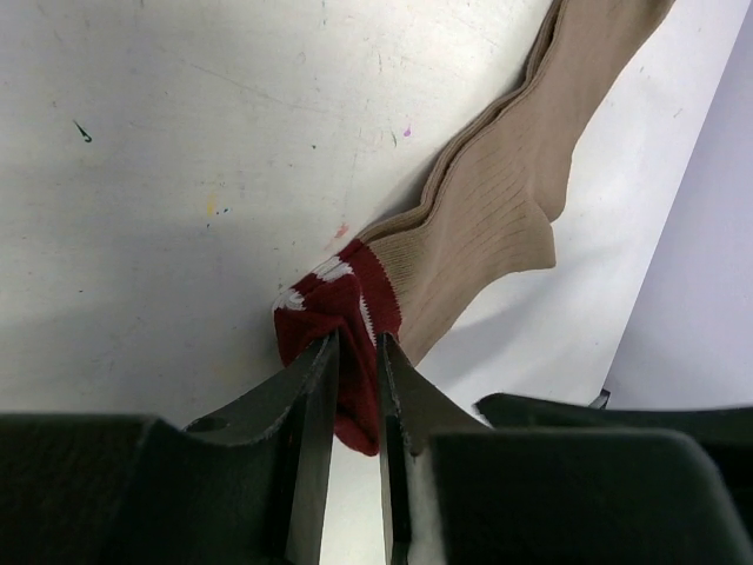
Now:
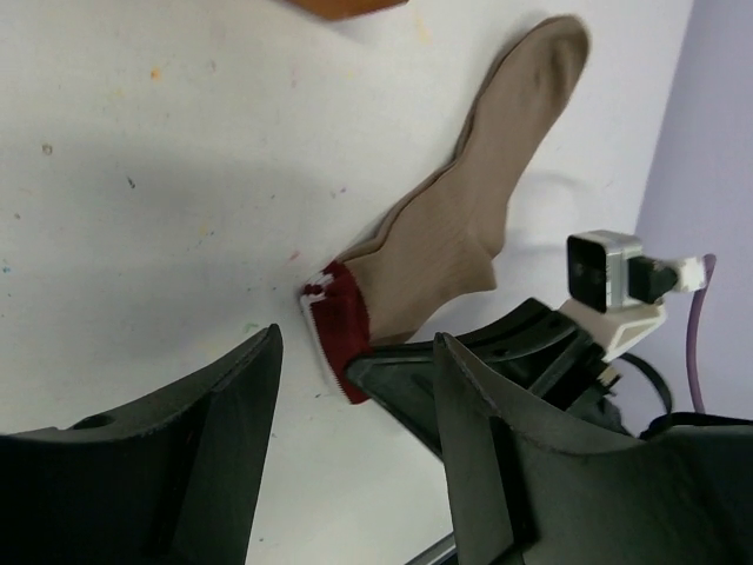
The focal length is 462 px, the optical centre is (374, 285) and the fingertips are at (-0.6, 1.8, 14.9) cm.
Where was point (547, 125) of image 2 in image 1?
[632, 49]
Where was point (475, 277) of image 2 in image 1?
[532, 251]
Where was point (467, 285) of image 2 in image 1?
[520, 262]
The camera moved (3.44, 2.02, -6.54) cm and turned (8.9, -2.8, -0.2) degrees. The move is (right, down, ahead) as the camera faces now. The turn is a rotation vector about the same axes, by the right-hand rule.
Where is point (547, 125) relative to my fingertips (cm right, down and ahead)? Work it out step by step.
In image 1: (632, 49)
Lens distortion: small
Without the rotation = (632, 49) rotated by (-8.9, 2.8, 0.2) degrees = (645, 129)
Parallax in x = 645 - 547 = 98 px
Pixels from centre = 645 - 374 = 271 px
Depth = (focal length * move right - pixels from centre * move ahead) / parallax = (462 * 3.44 - 271 * (-6.54)) / 98 = (1589.28 - (-1772.34)) / 98 = 3361.62 / 98 = 34.3 cm
Right of the camera: about 13.0 cm
Down from the camera: about -12.0 cm
From the fingertips = (right, down, depth) - fingertips = (13.0, -12.0, 34.3) - (-0.6, 1.8, 14.9) = (13.6, -13.8, 19.4) cm
Between the fingers? no
